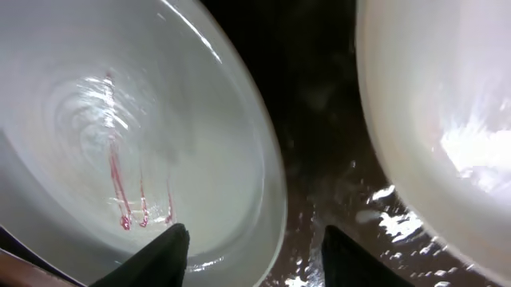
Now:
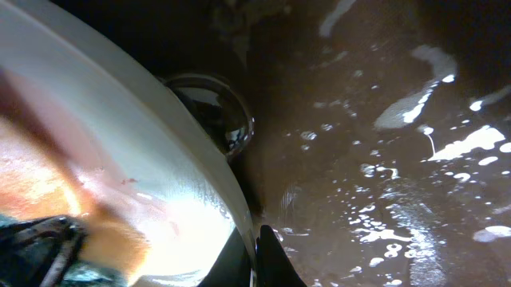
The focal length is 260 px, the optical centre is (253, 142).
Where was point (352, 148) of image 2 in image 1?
moved
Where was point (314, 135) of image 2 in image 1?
moved
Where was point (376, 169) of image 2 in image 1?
moved
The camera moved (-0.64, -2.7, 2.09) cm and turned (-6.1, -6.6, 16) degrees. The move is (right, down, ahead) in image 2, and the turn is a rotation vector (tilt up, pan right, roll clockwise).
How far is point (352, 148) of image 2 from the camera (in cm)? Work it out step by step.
In image 1: it moved, so can't triangulate
Depth by eye: about 7.0 cm
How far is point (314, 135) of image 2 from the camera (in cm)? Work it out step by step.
In image 1: it moved, so can't triangulate
Depth by eye: about 7.0 cm
